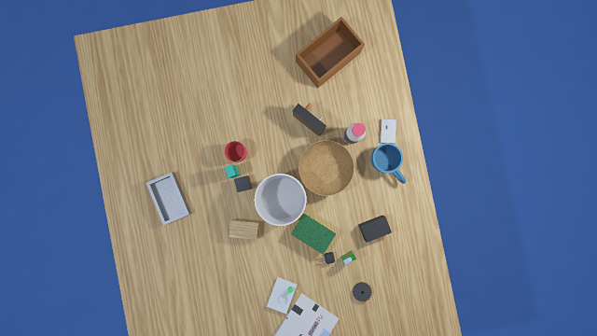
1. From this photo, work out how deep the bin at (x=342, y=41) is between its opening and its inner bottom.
2.5 inches
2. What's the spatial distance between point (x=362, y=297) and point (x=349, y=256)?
4.8 inches
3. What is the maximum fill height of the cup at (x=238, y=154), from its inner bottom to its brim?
2.0 inches
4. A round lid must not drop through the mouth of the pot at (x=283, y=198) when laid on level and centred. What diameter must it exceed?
4.5 inches
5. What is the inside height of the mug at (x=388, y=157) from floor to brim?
2.3 inches
